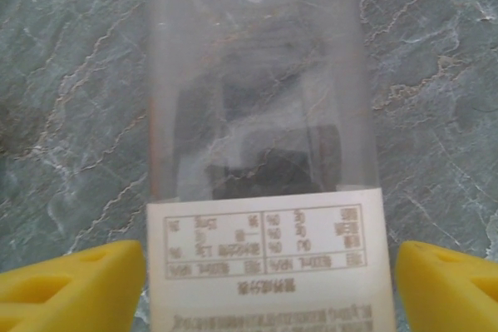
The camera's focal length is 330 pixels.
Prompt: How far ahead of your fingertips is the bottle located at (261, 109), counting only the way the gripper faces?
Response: 4.8 centimeters.

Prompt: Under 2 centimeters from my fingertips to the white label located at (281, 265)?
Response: No.

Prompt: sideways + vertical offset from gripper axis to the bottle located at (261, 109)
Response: Left 0.3 centimeters; up 2.6 centimeters.

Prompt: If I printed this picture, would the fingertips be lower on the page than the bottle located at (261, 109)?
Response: Yes.

